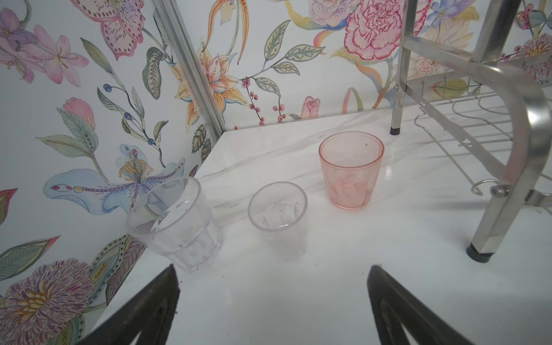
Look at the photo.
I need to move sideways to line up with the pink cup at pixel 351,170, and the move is 88 mm to the right.
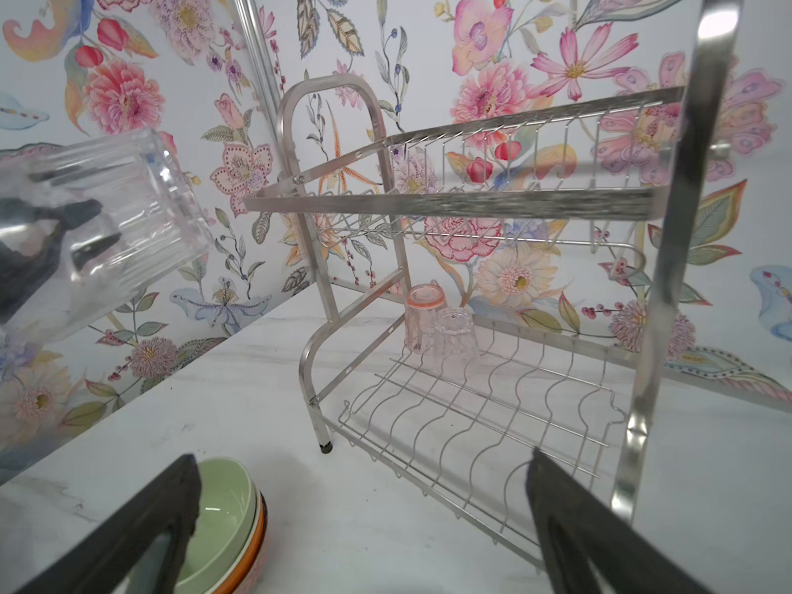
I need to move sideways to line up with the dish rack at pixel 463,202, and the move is 53 mm to the right.
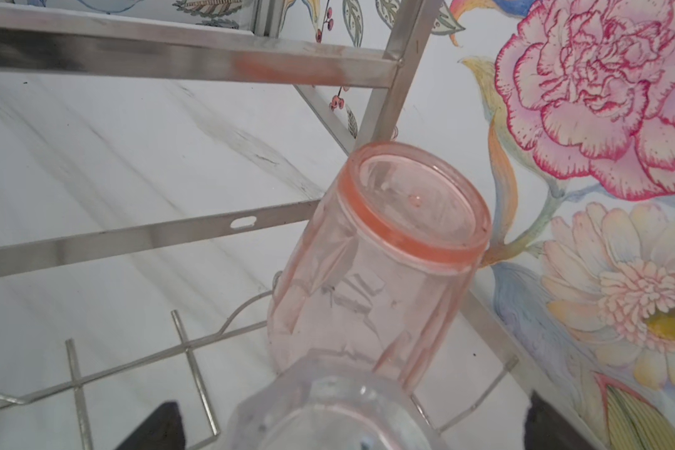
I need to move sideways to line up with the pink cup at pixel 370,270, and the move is 8 mm to the right.
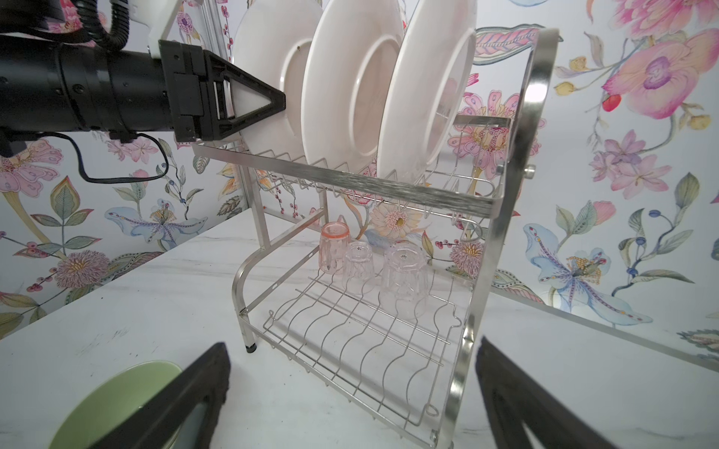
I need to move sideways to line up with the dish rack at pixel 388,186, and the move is 27 mm to the right.
